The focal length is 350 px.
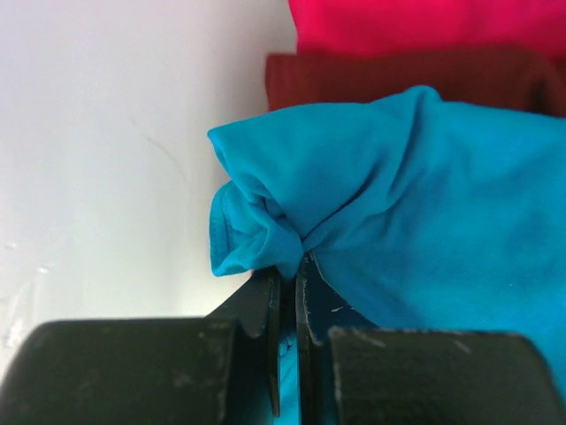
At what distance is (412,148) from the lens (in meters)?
0.15

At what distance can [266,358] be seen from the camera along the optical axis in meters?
0.05

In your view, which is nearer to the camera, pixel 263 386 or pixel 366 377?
pixel 366 377

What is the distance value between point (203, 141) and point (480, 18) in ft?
0.53

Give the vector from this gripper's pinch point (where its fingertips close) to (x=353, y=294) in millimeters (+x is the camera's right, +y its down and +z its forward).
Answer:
(29, 18, 9)

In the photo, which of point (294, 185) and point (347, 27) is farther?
point (347, 27)

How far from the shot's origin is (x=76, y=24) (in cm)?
17.5

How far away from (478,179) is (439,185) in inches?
0.65

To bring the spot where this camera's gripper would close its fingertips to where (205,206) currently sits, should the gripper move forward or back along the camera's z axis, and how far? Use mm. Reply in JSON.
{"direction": "forward", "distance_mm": 81}

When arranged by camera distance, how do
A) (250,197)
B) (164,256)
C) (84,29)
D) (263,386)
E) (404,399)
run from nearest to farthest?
1. (404,399)
2. (263,386)
3. (250,197)
4. (84,29)
5. (164,256)

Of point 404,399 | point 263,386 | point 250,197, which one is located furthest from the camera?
point 250,197

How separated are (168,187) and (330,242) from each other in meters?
0.11

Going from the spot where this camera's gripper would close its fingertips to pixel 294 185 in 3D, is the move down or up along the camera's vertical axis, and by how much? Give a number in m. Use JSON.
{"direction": "up", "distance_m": 0.029}

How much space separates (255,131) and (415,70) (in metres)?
0.10

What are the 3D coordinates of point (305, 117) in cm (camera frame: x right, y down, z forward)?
(0.7, -3.8, 13.8)

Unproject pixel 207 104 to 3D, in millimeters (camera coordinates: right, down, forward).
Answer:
(-48, -64, 206)

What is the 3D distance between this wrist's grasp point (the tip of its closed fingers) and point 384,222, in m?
0.05

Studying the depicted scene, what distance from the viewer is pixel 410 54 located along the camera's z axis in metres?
0.18

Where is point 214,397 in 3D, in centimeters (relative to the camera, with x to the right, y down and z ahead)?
(-0.7, 1.7, 3.1)

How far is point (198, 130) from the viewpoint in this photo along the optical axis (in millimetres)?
208

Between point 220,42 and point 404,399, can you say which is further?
point 220,42

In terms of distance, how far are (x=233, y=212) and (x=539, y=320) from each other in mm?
144

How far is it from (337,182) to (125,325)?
11.5 cm

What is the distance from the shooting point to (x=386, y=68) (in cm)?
17.9

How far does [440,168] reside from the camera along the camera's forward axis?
6.08 inches

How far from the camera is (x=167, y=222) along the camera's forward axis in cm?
21.5

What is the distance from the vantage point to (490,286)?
6.21 inches
